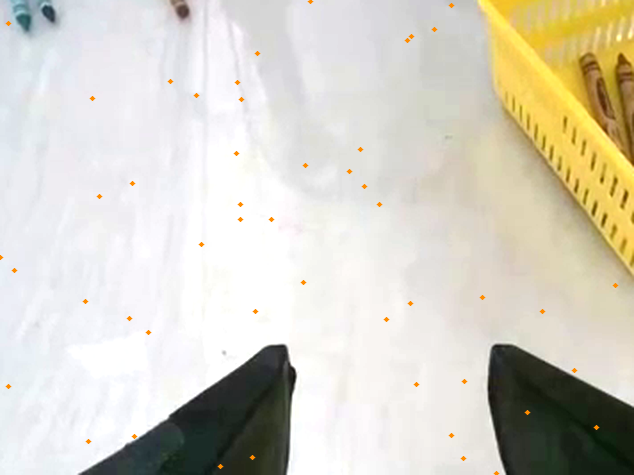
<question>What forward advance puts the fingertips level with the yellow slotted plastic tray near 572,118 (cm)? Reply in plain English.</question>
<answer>Only counting the approach direction, the yellow slotted plastic tray near 572,118 is forward of the fingertip plane by 13.8 centimeters.</answer>
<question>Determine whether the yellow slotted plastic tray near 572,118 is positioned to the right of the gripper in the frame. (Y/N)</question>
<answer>Y.</answer>
